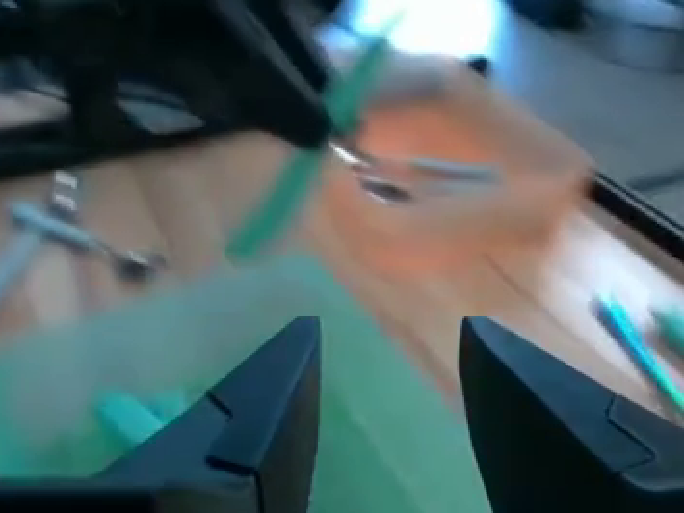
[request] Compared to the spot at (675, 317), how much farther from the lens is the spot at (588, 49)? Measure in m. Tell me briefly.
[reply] About 2.801m.
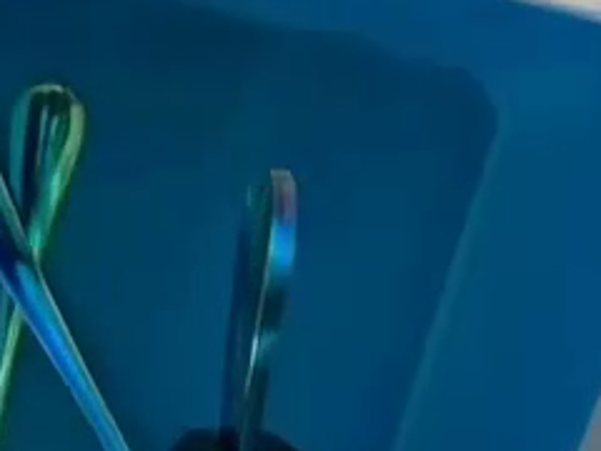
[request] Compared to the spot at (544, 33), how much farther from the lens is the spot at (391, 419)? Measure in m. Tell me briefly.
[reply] About 0.063m.
